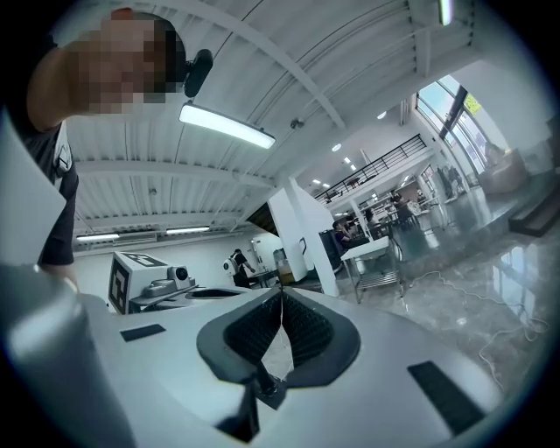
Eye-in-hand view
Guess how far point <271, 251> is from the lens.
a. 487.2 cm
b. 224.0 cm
a
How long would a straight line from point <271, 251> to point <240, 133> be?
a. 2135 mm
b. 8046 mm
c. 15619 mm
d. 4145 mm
d
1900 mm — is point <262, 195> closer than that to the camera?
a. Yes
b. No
b
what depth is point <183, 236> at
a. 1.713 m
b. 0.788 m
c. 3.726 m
c
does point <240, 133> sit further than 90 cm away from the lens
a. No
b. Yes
b
